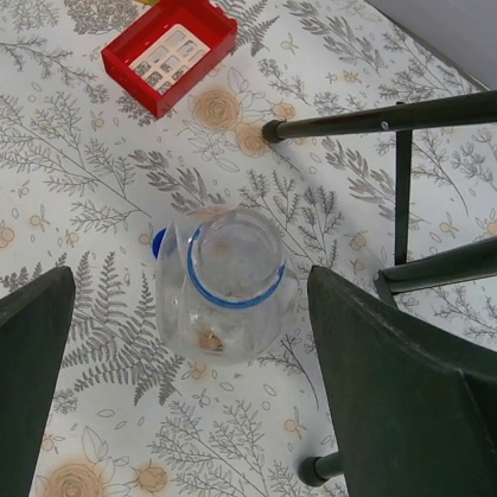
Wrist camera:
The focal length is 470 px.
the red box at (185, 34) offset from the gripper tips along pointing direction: 31 cm
